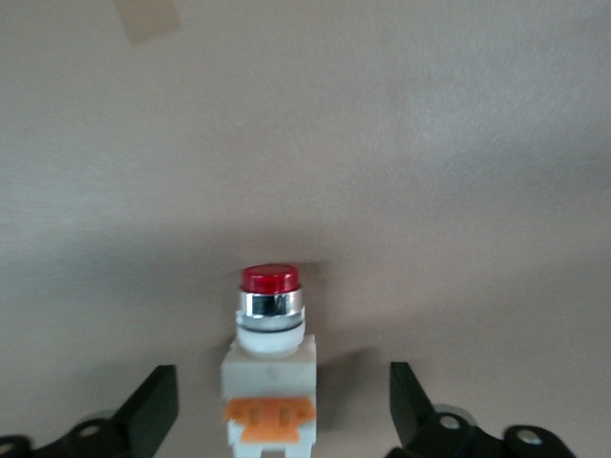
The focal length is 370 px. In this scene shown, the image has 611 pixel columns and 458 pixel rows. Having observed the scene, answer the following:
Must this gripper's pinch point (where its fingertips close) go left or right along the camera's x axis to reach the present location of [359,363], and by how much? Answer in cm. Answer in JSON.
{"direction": "right", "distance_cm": 3.4}

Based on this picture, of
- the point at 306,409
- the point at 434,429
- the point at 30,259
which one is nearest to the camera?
the point at 434,429

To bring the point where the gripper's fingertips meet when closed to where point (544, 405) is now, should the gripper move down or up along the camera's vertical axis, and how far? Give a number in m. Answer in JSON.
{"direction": "down", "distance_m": 0.020}

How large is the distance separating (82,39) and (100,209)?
7.1 centimetres

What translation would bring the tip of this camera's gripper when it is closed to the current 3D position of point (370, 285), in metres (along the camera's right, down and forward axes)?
(0.038, -0.039, 0.003)

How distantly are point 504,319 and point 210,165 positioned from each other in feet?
0.490

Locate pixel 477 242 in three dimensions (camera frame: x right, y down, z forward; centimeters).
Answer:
(7.5, 0.4, 16.4)

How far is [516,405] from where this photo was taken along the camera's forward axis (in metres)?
0.174

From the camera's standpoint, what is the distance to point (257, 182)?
161 millimetres

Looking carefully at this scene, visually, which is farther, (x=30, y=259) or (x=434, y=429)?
(x=30, y=259)

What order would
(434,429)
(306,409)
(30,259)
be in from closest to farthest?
(434,429)
(306,409)
(30,259)

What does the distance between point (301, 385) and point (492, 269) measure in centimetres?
9.8

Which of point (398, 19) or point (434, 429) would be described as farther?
point (398, 19)

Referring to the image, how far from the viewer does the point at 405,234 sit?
0.164 metres

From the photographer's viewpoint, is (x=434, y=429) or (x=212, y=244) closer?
(x=434, y=429)

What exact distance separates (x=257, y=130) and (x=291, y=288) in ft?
0.225

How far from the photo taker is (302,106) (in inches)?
6.17

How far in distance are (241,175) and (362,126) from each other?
0.056 m

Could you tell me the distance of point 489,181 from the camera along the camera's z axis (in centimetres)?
16.1

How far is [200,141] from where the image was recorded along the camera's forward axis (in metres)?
0.158

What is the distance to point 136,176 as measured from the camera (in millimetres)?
160

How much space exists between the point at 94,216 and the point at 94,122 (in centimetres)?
4.0

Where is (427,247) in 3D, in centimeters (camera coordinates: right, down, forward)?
(5.3, 0.6, 16.5)

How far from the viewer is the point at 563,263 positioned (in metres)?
0.165

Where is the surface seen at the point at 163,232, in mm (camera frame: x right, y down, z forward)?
(-64, 0, 164)

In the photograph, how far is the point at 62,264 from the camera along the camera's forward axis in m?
0.165

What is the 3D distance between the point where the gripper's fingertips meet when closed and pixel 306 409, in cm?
2.3
